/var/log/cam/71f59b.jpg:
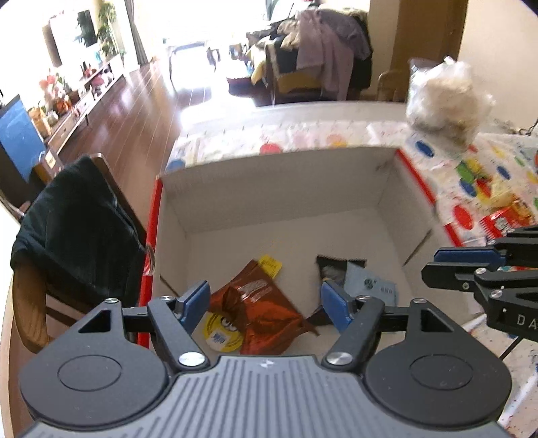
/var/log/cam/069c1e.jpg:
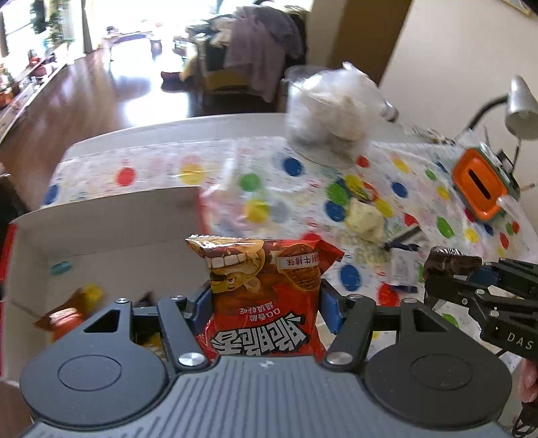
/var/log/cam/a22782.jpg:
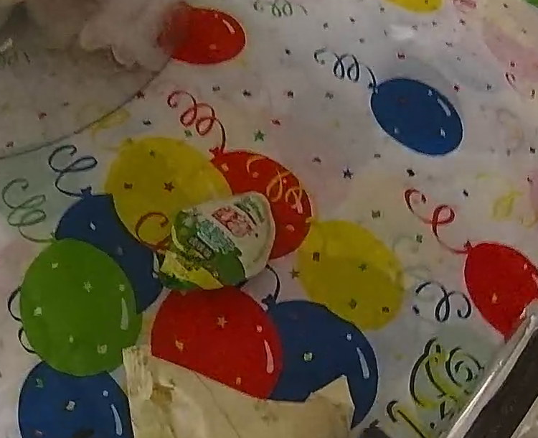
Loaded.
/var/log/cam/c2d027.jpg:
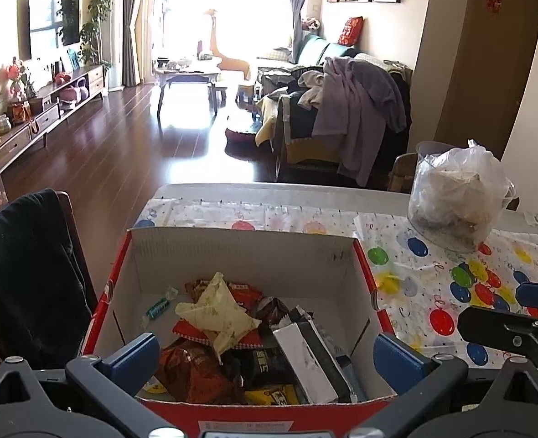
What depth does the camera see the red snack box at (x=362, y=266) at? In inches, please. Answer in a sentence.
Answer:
The red snack box at (x=362, y=266) sits about 14.8 inches away.
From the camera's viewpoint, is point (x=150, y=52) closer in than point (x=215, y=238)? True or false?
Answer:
False
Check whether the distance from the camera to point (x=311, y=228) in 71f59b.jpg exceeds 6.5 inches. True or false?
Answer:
True
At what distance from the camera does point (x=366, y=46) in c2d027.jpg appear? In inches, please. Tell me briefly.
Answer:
106.0 inches or so.
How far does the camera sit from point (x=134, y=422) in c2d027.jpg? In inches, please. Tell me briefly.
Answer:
Approximately 2.3 inches.
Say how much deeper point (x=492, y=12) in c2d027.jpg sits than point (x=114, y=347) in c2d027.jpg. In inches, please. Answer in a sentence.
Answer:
It's 54.1 inches deeper.
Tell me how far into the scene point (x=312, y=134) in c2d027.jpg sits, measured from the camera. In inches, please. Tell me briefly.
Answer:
Around 79.4 inches.
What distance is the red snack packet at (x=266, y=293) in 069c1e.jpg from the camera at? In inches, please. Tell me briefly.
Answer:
About 5.0 inches.
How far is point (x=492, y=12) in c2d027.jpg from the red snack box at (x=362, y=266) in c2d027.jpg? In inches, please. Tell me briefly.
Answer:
roughly 97.9 inches
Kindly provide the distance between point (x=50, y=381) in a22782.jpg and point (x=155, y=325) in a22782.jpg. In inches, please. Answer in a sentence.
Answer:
It comes to 1.7 inches.
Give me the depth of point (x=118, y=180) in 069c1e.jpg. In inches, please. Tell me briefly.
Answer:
Roughly 15.9 inches.
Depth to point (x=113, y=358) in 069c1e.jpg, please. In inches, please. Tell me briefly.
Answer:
Roughly 2.1 inches.
